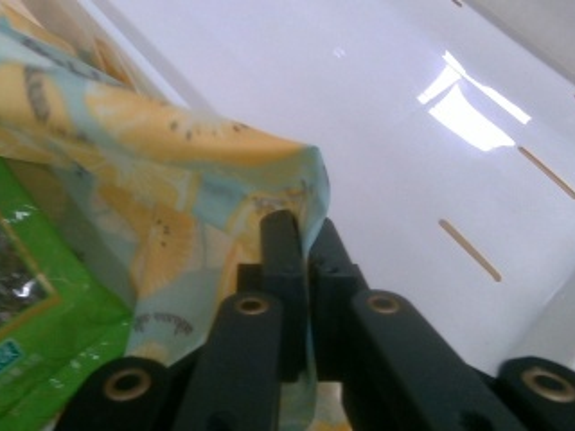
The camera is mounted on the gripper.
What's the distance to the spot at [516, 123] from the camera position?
21.9 centimetres or so.
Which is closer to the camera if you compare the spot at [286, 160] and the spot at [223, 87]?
It's the spot at [286, 160].
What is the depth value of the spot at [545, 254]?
Looks like 19.1 centimetres.
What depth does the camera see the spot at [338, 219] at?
Roughly 18.0 centimetres from the viewpoint.
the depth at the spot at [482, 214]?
Roughly 19.4 centimetres.
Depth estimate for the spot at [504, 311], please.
The camera is 17.7 centimetres from the spot at [504, 311].
